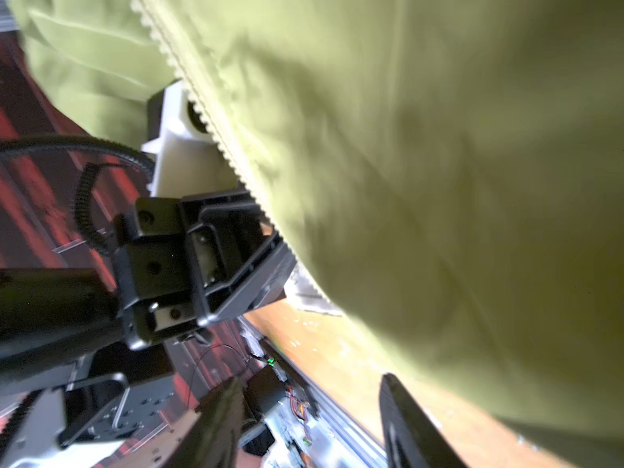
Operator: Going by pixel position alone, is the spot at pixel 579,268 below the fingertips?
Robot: no
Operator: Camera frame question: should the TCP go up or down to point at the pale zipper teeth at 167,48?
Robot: up
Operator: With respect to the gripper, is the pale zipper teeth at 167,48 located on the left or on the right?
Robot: left
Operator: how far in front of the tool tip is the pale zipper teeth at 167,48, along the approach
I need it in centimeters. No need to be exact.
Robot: 3
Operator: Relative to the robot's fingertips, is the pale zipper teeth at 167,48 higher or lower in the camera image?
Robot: higher
